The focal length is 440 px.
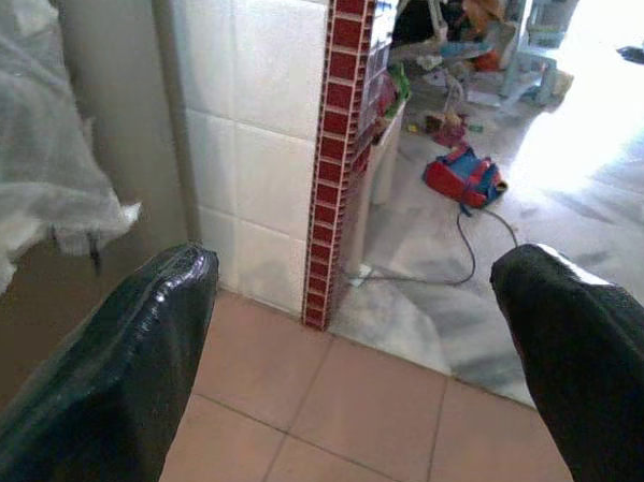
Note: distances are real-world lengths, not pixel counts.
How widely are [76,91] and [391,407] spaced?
801 mm

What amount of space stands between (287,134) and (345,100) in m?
0.140

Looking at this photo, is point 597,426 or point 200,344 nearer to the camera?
point 597,426

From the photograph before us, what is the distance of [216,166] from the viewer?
91.6 centimetres

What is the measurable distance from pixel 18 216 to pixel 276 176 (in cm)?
48.0

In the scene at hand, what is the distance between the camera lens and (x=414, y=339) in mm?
1047

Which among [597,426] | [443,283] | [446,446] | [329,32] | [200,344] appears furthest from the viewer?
[443,283]

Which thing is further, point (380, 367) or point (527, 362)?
point (380, 367)

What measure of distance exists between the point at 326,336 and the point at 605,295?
992mm

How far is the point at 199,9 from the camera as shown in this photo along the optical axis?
0.740 meters

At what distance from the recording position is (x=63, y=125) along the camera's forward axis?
0.529 m

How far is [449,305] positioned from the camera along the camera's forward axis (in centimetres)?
114.4

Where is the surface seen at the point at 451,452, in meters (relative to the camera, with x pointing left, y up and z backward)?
(-0.255, -0.418, -0.864)

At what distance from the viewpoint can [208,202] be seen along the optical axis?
0.980 metres

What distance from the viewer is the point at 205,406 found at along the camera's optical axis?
891 mm

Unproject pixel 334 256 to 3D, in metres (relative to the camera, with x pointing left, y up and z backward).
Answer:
(-0.027, -0.031, -0.919)

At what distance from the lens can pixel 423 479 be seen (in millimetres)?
830

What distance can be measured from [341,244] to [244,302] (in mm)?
328

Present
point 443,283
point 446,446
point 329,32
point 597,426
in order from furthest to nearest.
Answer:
point 443,283, point 446,446, point 329,32, point 597,426

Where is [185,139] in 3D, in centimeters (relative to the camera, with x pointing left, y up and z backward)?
(27.5, 20.6, -87.7)

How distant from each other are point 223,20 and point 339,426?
79.0 centimetres

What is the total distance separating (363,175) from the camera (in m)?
0.942
